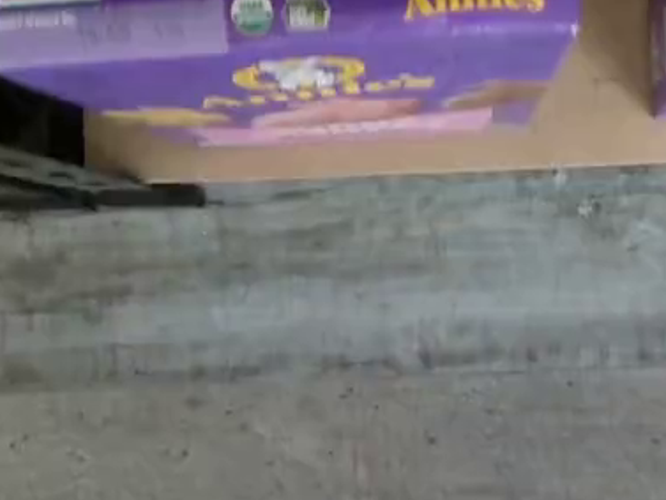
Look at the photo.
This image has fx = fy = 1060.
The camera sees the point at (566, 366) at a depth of 49.1cm.
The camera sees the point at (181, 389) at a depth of 51.8cm.
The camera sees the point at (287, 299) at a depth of 51.3cm.
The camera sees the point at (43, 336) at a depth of 53.0cm.
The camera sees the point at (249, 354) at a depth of 51.4cm.
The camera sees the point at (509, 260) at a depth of 49.8cm.
